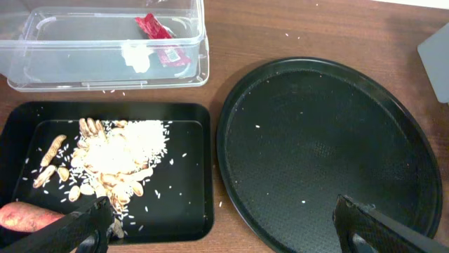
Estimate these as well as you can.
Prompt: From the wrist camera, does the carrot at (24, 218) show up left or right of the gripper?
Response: left

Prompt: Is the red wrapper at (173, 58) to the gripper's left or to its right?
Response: left

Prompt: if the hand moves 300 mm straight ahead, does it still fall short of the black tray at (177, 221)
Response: no

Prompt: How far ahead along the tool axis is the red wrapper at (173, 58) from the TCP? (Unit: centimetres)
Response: ~28.5 cm

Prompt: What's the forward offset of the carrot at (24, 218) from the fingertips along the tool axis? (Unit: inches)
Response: ~4.5 in

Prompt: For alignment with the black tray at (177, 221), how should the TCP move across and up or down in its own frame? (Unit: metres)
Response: left: 0.064 m and down: 0.173 m

